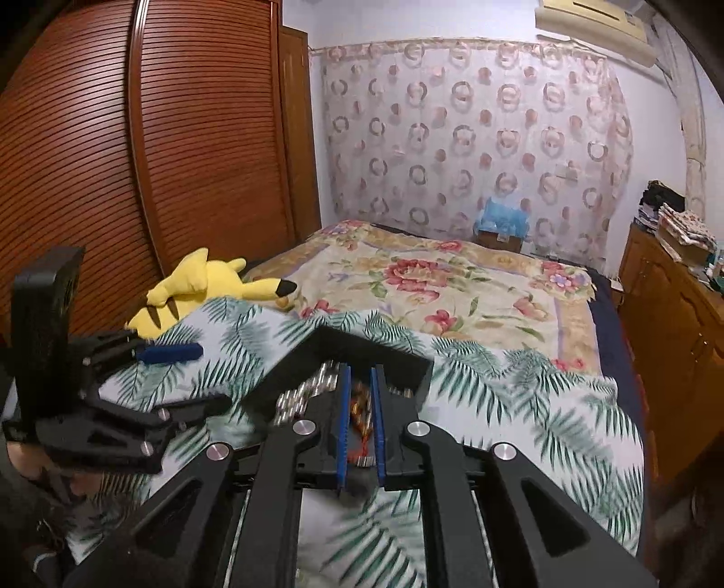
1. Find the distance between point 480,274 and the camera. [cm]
106 cm.
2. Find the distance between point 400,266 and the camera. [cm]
116 cm.
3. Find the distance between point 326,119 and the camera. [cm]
190 cm.
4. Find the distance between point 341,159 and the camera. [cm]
206 cm.
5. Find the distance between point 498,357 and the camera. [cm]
66 cm.
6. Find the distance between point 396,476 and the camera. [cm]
6 cm.
